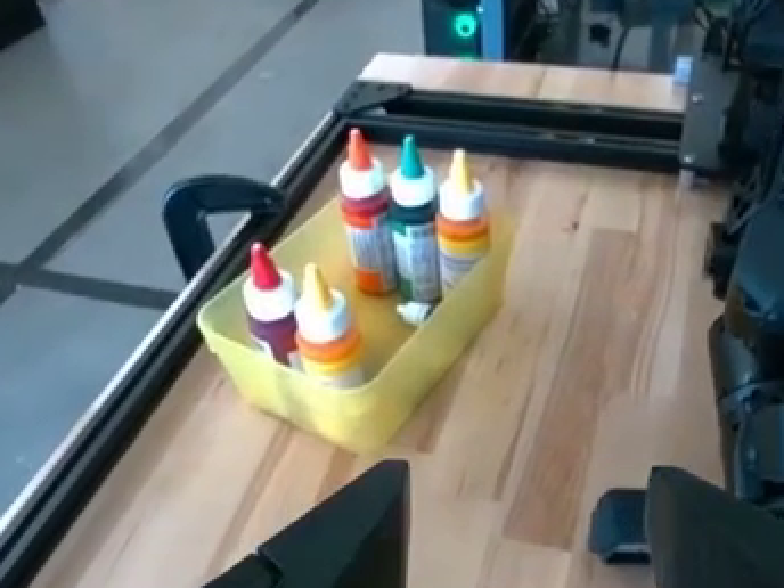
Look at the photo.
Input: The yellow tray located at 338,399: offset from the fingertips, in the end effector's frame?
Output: Left: 8.5 cm, down: 9.5 cm, forward: 27.6 cm
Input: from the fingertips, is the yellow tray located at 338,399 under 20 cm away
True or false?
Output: False
